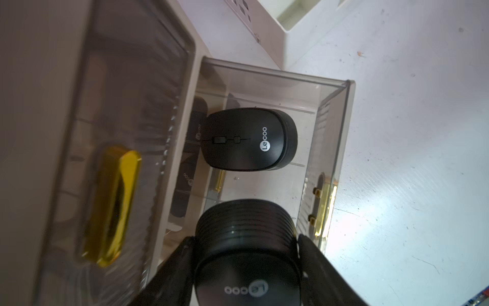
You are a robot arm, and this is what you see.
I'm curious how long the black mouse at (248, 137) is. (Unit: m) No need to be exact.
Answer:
0.10
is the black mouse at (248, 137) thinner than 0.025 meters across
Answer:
nope
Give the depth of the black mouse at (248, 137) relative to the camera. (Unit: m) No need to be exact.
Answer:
0.16
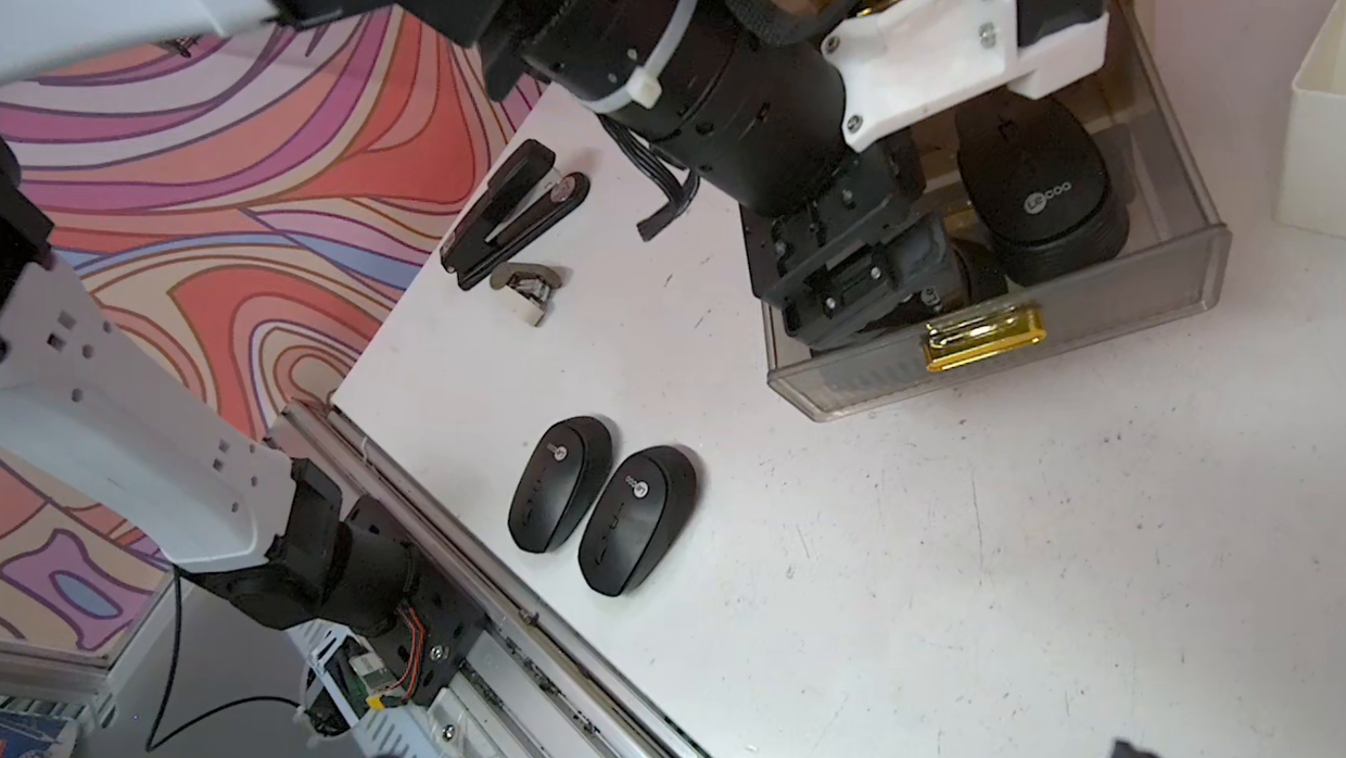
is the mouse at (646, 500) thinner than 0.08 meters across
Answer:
yep
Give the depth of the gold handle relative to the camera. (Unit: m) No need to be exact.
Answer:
0.35
